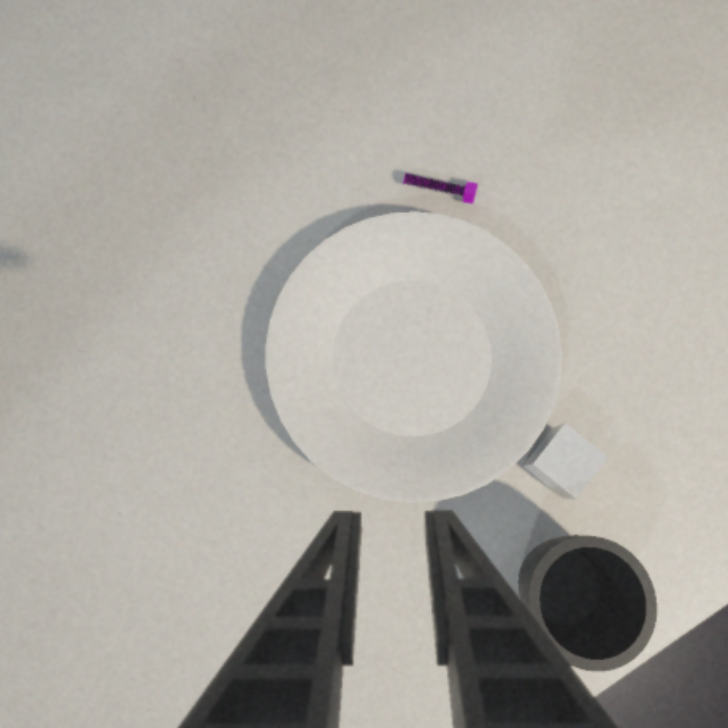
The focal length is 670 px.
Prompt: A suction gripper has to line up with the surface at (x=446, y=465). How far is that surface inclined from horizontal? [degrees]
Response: About 32 deg

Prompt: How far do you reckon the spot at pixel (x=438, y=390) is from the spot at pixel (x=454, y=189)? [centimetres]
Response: About 12 centimeters

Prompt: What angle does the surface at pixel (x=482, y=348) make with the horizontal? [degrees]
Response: About 1 deg

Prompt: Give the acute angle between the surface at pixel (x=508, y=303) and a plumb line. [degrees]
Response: About 58 deg

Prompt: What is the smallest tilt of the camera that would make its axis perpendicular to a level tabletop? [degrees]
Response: About 11 deg

